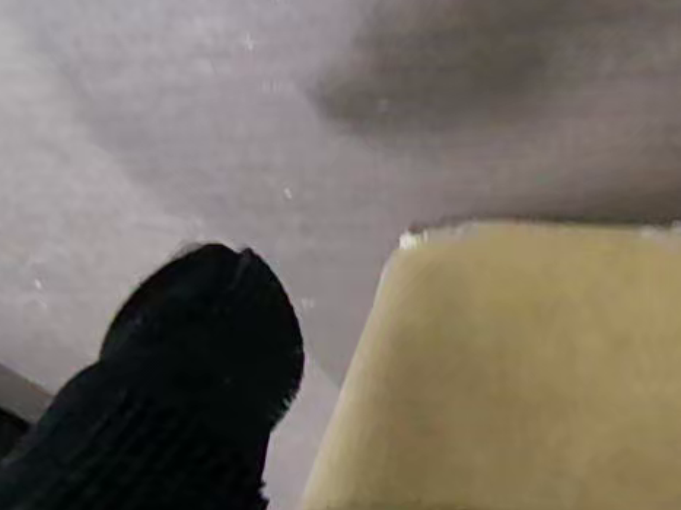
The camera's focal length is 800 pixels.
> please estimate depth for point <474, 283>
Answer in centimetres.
11.6 centimetres from the camera.
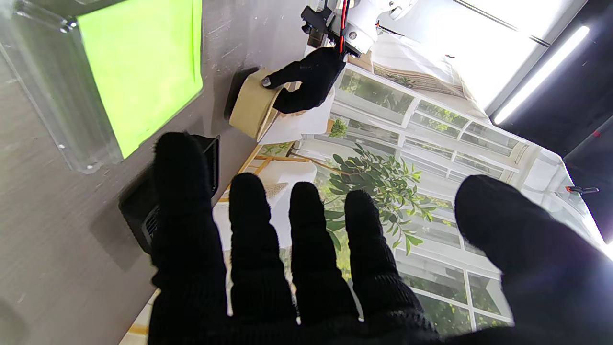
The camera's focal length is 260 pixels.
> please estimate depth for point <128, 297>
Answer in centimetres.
39.1 centimetres from the camera.
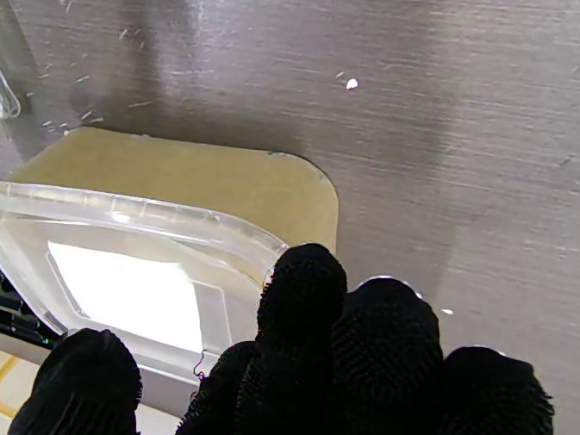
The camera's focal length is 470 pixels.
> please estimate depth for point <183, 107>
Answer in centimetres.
20.4 centimetres from the camera.
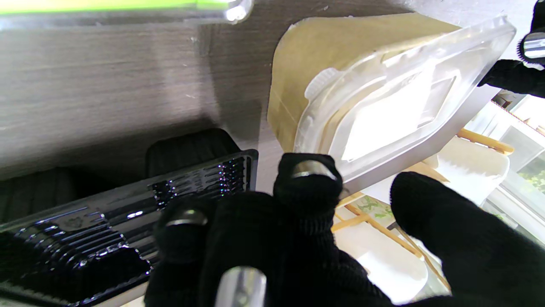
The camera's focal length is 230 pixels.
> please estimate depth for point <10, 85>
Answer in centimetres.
9.1 centimetres from the camera.
